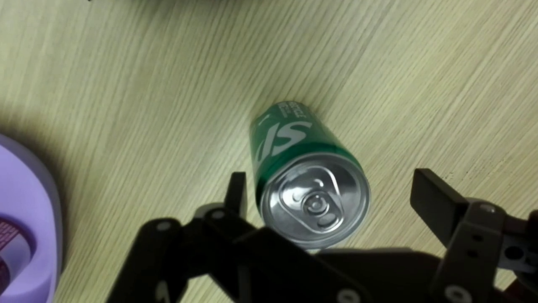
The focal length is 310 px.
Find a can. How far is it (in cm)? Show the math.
Location: (312, 186)
Edges: (260, 216), (339, 142)
Apparent size = √((339 - 260)² + (216 - 142)²) = 108 px
Physical size ≈ 5.2 cm
Depth = focal length × physical size / apparent size = 310 × 5.2 / 108 = 14.9 cm
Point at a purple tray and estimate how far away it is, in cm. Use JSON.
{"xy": [28, 192], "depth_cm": 23.9}
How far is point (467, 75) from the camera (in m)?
0.239
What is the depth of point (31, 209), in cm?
24.4
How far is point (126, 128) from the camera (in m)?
0.232
